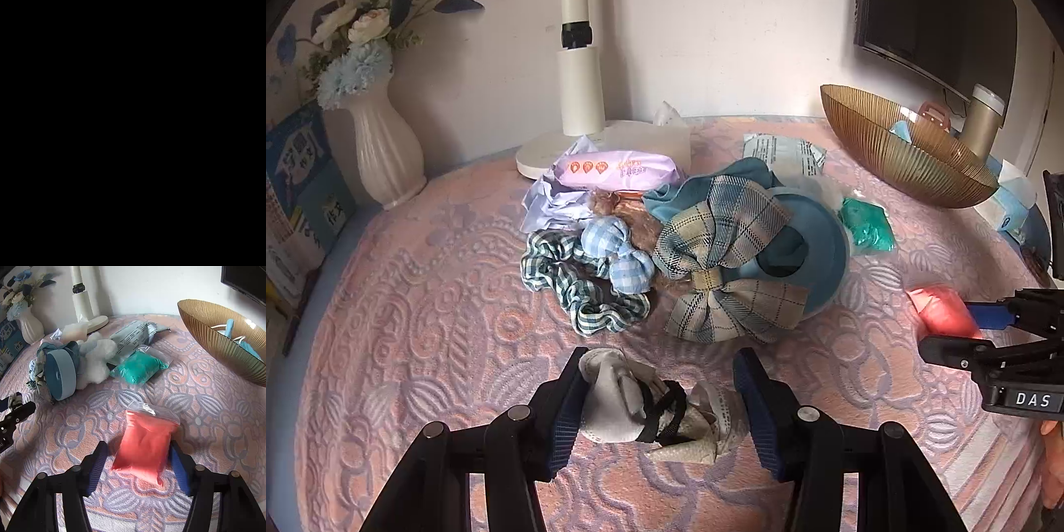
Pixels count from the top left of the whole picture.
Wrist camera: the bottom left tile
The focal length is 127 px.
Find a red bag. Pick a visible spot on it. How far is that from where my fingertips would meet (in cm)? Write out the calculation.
Where the fingertips would meet: pixel (137, 445), depth ≈ 12.9 cm
Red bag: pixel (144, 446), depth ≈ 10.2 cm
Ahead = object depth − fingertip depth = 10.2 − 12.9 = -2.7 cm
Right of the fingertips ≈ 0.6 cm
Down from the fingertips ≈ -0.7 cm
Straight-line distance = √(ahead² + right² + down²) = √((-2.7)² + 0.6² + (-0.7)²) = 2.9 cm
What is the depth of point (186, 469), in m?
0.07
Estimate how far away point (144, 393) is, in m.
0.15
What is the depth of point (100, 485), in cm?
10.5
